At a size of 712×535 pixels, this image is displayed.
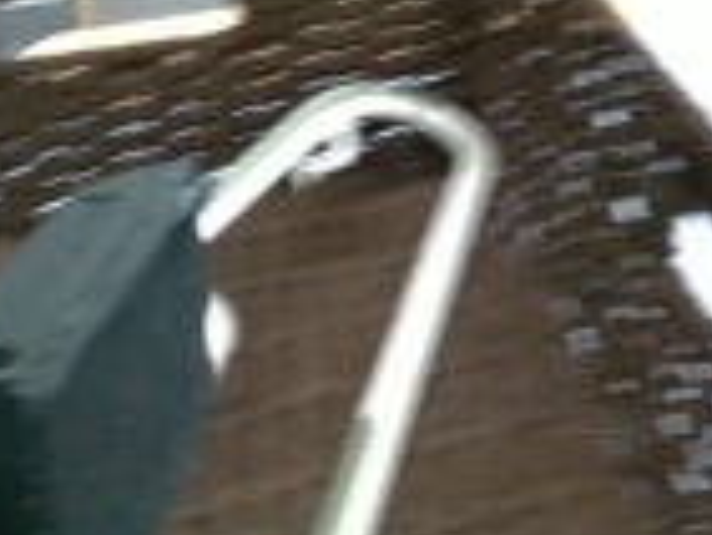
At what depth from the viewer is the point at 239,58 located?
37.1 cm

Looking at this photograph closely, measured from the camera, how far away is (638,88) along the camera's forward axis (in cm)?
27.7

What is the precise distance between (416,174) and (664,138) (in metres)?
0.150

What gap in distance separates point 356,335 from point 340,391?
0.073 ft

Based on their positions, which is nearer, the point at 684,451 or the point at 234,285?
the point at 684,451

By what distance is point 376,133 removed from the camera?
1.322 ft

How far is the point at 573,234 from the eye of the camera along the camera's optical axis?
0.333m

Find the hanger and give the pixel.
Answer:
(381, 401)

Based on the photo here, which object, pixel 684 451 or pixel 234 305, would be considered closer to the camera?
pixel 684 451

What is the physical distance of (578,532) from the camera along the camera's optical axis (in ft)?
1.002

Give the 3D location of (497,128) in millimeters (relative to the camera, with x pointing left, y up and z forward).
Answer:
(-50, 49, 381)

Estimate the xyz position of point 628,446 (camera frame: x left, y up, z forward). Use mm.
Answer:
(-79, -52, 318)

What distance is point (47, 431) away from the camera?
0.240 ft

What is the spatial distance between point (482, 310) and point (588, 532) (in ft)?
0.280

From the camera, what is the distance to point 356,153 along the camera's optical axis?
0.405 m

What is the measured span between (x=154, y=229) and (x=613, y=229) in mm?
232

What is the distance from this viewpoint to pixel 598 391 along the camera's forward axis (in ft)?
1.083

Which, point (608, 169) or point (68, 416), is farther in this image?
point (608, 169)
